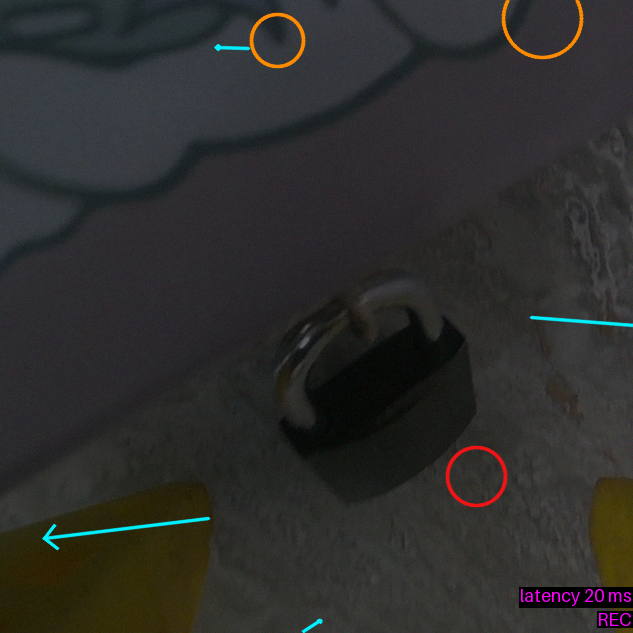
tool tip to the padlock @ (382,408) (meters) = 0.020
